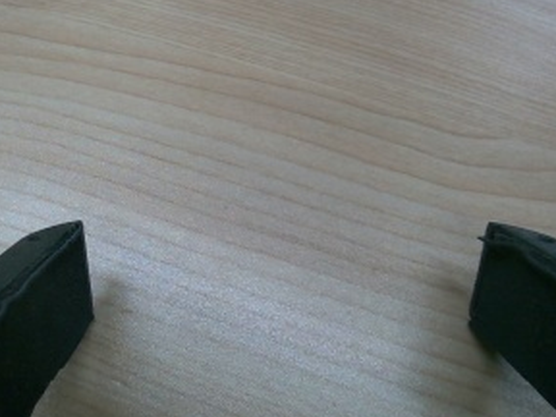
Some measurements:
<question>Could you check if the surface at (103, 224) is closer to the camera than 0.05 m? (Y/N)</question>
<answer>N</answer>
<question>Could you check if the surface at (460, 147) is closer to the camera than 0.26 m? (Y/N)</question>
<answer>Y</answer>
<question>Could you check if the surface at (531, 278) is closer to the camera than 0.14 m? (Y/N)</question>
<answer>Y</answer>
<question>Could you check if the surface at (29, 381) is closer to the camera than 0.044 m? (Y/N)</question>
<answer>N</answer>
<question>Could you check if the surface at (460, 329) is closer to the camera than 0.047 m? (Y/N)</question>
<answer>N</answer>
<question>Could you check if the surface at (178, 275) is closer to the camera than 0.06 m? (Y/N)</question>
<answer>N</answer>
